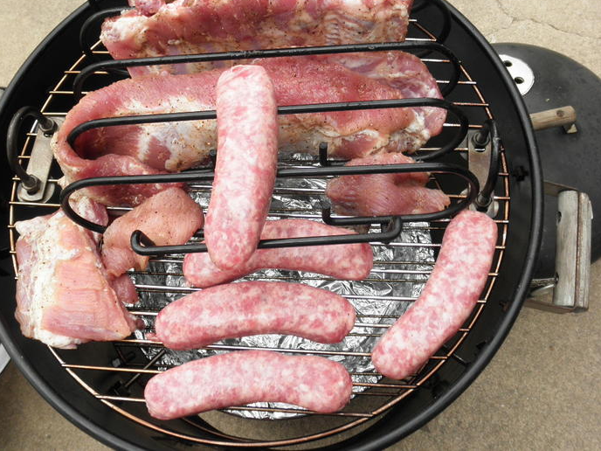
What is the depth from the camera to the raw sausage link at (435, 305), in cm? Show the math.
Opposite edges: (490, 218), (393, 380)
Physical span across the view ≈ 13.2 cm
Span in the image = √((490 − 393)² + (380 − 218)²) = 189 px
Focal length ≈ 640 px
Depth = focal length × physical span ÷ span in the image = 640 × 13.2 ÷ 189 = 44.7 cm
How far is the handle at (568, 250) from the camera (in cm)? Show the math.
Opposite edges: (585, 193), (553, 311)
Physical span across the view ≈ 10.0 cm
Span in the image = √((585 − 553)² + (311 − 193)²) = 122 px
Depth = focal length × physical span ÷ span in the image = 640 × 10.0 ÷ 122 = 52.5 cm
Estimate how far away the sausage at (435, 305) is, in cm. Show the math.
Opposite edges: (491, 217), (393, 379)
Physical span across the view ≈ 13.2 cm
Span in the image = √((491 − 393)² + (379 − 217)²) = 189 px
Depth = focal length × physical span ÷ span in the image = 640 × 13.2 ÷ 189 = 44.7 cm
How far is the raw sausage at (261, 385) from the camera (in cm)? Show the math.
Opposite edges: (145, 387), (351, 379)
Physical span across the view ≈ 14.0 cm
Span in the image = √((351 − 145)² + (387 − 379)²) = 206 px
Depth = focal length × physical span ÷ span in the image = 640 × 14.0 ÷ 206 = 43.5 cm
